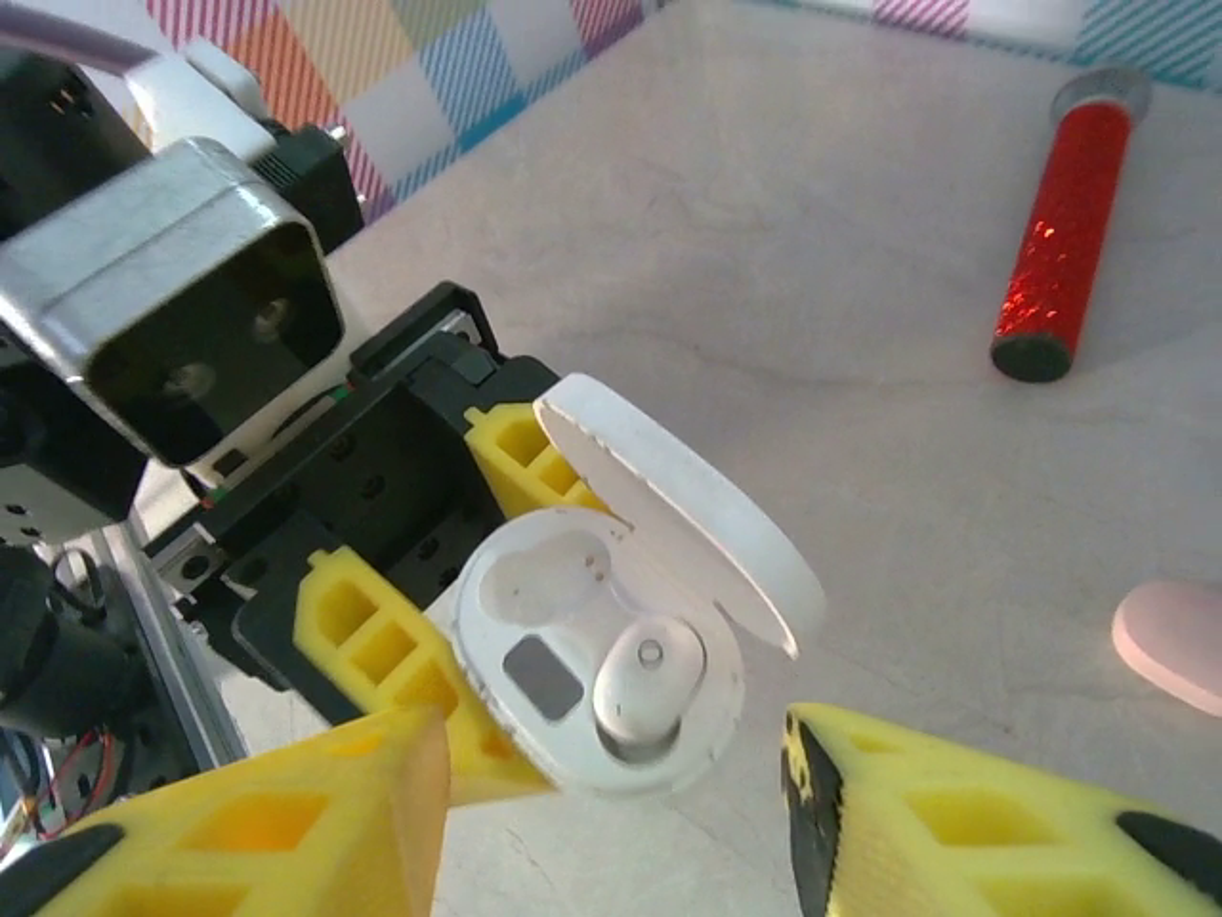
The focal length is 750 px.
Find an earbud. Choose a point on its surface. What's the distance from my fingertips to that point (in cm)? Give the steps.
Where the fingertips would meet: pixel (614, 744), depth: about 9.3 cm
Earbud: pixel (652, 673), depth: about 12.0 cm
Forward = object depth - fingertip depth = 12.0 - 9.3 = 2.7 cm
Right of the fingertips: about 0.7 cm
Down from the fingertips: about -0.1 cm
Distance = sqrt(forward^2 + right^2 + down^2) = sqrt(2.7^2 + 0.7^2 + (-0.1)^2) = 2.8 cm
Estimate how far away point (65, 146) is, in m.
0.168
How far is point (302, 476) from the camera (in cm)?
15.8
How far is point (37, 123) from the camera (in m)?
0.164
